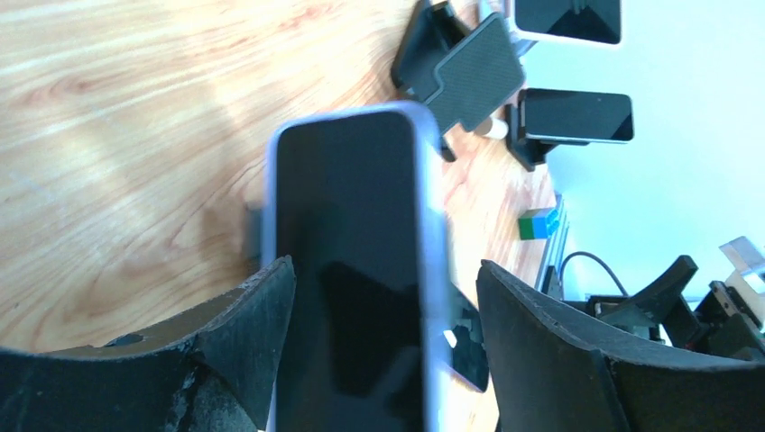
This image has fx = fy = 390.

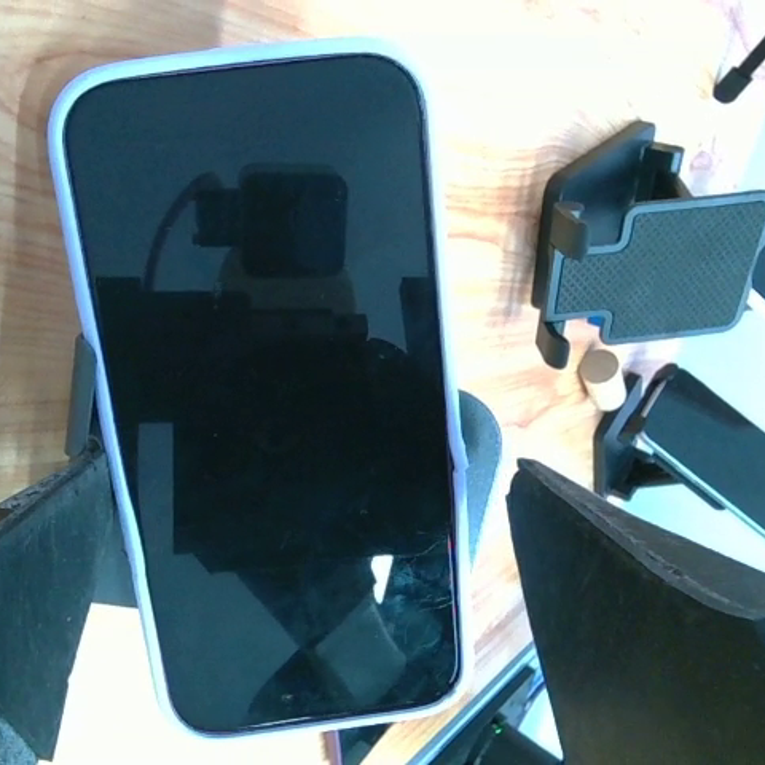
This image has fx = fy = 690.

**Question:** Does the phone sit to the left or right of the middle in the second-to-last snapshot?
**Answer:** right

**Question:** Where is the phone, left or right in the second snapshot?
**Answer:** left

